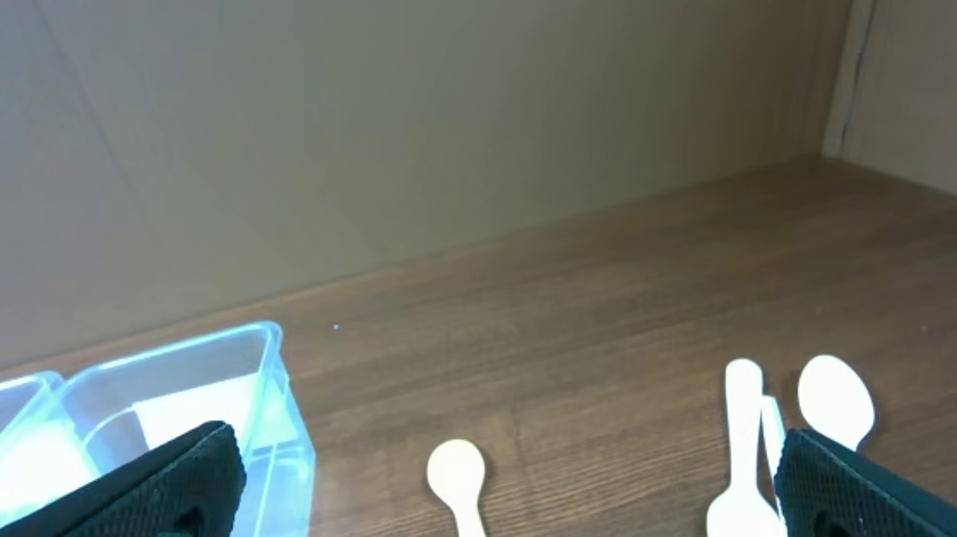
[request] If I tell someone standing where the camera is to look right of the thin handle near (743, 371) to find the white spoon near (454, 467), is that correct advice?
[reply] no
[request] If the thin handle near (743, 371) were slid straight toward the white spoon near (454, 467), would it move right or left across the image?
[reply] left
